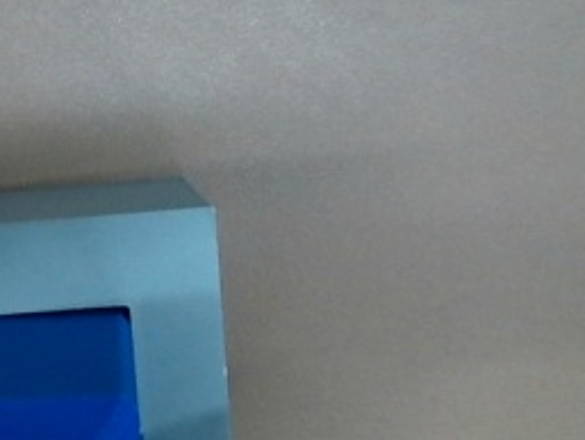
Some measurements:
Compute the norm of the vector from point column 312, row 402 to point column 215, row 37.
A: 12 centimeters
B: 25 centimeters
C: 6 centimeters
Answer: A
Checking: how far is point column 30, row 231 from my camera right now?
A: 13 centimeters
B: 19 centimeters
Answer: B
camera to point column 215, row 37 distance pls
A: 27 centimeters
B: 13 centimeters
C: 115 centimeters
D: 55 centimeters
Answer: A
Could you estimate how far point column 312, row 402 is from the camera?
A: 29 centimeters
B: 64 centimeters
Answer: A
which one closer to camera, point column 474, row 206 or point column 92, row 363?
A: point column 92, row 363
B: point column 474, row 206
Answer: A
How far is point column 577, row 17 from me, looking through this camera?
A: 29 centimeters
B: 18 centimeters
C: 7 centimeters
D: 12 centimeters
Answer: A
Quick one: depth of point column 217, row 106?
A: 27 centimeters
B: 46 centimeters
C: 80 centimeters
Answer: A
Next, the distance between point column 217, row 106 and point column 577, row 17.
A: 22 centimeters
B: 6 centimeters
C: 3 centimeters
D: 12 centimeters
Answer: D
